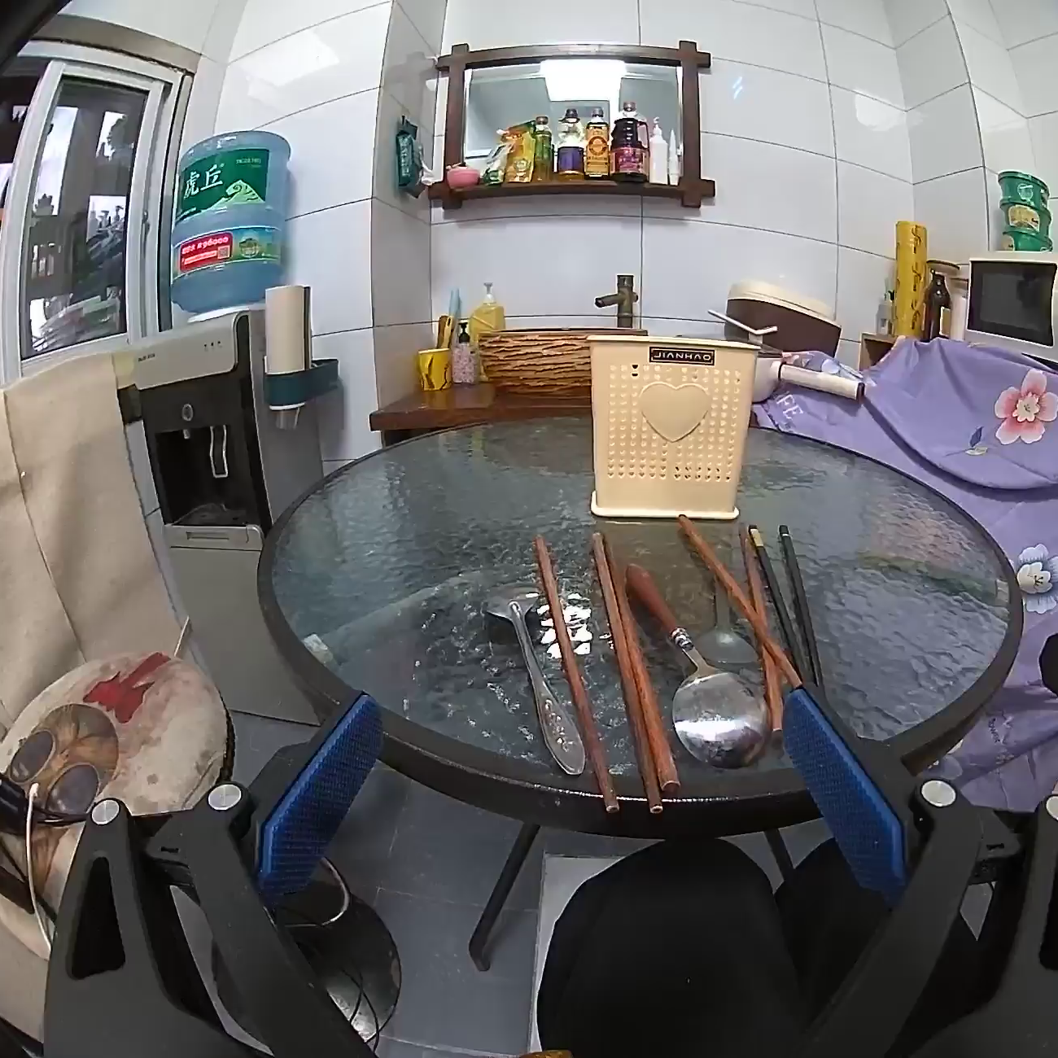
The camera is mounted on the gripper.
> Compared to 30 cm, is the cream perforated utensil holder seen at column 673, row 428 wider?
No.
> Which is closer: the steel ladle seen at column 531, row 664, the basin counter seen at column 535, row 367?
The steel ladle.
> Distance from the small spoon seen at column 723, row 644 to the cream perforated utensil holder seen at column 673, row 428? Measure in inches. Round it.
8 in.
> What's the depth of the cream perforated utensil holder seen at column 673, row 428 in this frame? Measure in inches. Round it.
16 in.
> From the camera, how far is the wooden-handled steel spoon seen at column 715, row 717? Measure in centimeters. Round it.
22 cm.
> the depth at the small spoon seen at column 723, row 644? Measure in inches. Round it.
10 in.
